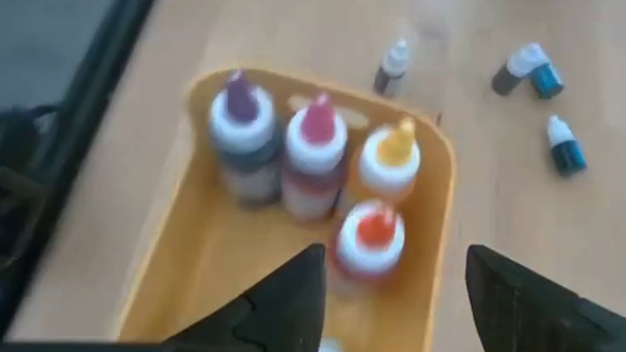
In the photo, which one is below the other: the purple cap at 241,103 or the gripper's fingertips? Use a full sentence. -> In the photo, the gripper's fingertips are below the purple cap at 241,103.
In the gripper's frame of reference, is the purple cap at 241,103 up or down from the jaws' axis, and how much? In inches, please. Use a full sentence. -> The up/down offset of the purple cap at 241,103 from the tool axis, in the gripper's frame, is 1.5 inches up.
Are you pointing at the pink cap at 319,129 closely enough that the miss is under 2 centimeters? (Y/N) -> N
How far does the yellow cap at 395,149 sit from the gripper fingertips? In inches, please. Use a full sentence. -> The Euclidean distance from the gripper fingertips to the yellow cap at 395,149 is 2.7 inches.
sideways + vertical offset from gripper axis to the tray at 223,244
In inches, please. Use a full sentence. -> To line the gripper up with the tray at 223,244 in its own frame, it should move 3.6 inches left and 2.0 inches down.
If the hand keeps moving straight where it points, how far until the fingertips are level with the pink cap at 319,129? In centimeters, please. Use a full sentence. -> The remaining forward travel before the fingers are even with the pink cap at 319,129 is 6.4 centimeters.
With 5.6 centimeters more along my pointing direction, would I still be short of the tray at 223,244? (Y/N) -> Y
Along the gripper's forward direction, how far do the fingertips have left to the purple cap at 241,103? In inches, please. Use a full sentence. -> Only counting the approach direction, the purple cap at 241,103 is forward of the fingertip plane by 2.5 inches.
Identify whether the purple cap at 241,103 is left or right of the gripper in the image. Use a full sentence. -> Relative to my fingers, the purple cap at 241,103 is on my left.
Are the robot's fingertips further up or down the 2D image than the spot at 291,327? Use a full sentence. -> In the 2D image, the robot's fingertips appear further up.
